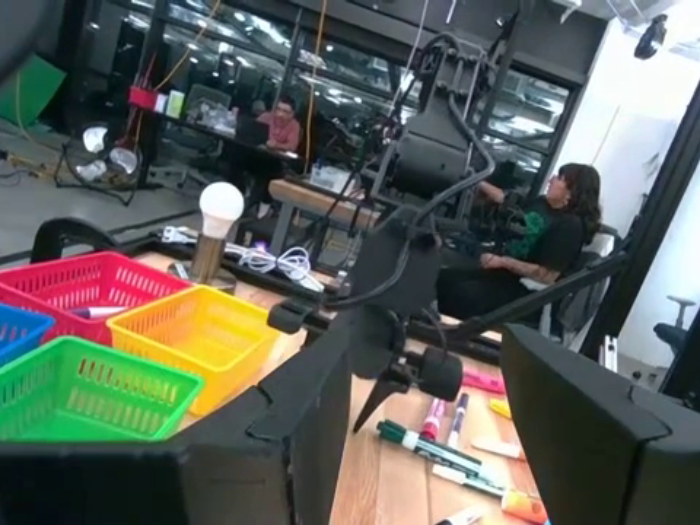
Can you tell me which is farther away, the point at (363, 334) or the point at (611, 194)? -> Comparing the point at (611, 194) and the point at (363, 334), the more distant object is the point at (611, 194).
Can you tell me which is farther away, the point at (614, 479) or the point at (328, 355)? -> Comparing the point at (328, 355) and the point at (614, 479), the more distant object is the point at (328, 355).
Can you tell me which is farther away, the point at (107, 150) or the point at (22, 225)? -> Comparing the point at (22, 225) and the point at (107, 150), the more distant object is the point at (107, 150).
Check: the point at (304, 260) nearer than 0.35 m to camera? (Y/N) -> N
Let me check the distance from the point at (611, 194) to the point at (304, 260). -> distance from the point at (611, 194) to the point at (304, 260) is roughly 3.578 m
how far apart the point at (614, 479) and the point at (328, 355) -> Between the point at (614, 479) and the point at (328, 355), the distance is 0.050 m.
